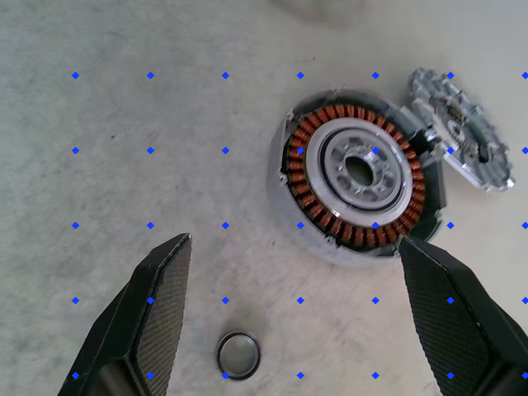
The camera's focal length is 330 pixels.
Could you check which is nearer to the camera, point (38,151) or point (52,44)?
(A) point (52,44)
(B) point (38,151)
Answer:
(B)
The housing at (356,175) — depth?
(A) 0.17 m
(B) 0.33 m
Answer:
(A)
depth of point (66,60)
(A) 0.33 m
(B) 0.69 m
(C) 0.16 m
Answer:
(C)
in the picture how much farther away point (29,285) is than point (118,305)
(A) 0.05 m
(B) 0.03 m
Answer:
(A)
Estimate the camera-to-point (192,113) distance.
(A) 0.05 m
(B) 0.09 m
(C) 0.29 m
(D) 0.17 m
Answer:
(D)
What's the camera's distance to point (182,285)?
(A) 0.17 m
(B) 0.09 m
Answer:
(B)
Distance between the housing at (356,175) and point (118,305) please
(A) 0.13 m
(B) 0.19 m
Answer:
(A)
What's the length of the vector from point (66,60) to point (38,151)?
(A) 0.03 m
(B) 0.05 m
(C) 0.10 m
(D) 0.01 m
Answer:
(B)
